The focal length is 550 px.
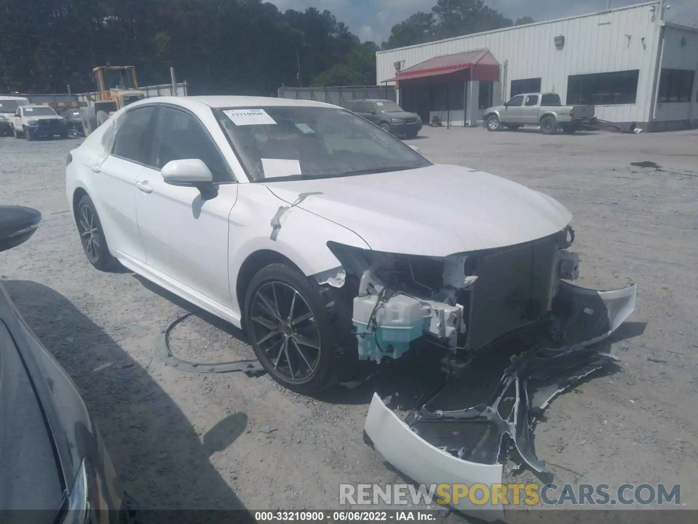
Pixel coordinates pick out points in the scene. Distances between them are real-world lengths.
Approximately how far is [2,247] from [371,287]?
1.76 m

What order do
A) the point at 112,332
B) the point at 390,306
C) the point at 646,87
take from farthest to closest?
the point at 646,87, the point at 112,332, the point at 390,306

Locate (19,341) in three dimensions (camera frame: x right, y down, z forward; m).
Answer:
(-1.19, 0.29, 1.98)

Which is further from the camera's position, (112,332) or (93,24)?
(93,24)

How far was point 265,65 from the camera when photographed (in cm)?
6781

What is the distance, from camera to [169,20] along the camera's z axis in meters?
58.7

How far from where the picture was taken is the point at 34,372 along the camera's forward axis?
6.05 ft

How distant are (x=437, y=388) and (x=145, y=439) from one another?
164cm

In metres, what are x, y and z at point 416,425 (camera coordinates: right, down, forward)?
(0.34, 0.83, 2.78)

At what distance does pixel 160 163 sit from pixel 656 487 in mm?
3792

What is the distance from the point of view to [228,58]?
63.6 metres

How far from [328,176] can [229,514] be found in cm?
214

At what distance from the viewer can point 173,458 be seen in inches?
112

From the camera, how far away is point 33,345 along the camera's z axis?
2.01 m

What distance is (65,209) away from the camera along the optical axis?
8758mm

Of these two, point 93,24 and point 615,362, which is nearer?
point 615,362

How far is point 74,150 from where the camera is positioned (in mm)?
5723

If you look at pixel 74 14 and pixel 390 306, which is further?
pixel 74 14

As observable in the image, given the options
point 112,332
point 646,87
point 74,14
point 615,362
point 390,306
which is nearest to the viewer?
point 390,306

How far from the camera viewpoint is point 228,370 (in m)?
3.65

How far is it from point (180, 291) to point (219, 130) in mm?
1207

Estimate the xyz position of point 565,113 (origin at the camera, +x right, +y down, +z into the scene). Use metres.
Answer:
(9.49, -6.51, 24.09)

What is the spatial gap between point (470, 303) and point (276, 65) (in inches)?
2806
